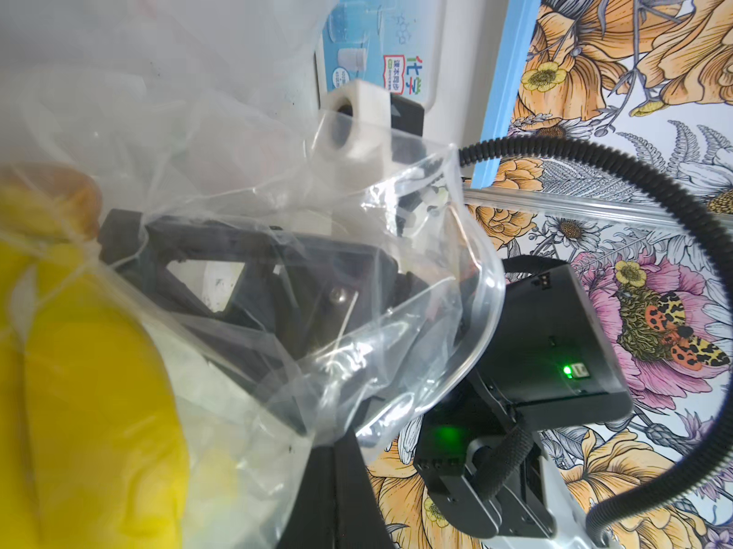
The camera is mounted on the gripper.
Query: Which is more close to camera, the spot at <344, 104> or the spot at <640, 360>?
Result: spot at <344, 104>
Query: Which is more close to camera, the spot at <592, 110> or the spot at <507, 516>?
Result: spot at <507, 516>
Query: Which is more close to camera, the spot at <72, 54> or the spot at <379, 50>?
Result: spot at <72, 54>
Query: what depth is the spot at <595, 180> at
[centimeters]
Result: 76.7
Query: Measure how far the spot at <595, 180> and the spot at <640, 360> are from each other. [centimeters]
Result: 39.3
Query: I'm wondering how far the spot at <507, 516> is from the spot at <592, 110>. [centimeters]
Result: 67.0
